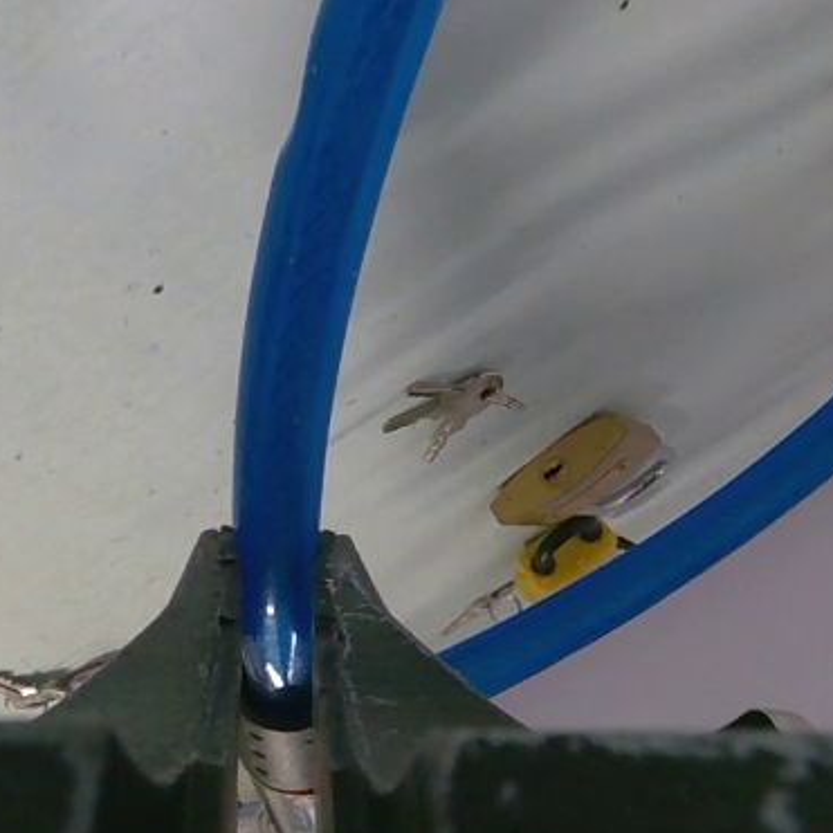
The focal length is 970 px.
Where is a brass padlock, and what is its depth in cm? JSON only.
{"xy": [596, 468], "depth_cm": 34.2}
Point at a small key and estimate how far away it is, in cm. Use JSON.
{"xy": [465, 396], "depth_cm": 26.1}
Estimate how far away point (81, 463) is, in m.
0.20
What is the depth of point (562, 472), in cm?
34.3
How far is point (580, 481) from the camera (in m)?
0.34
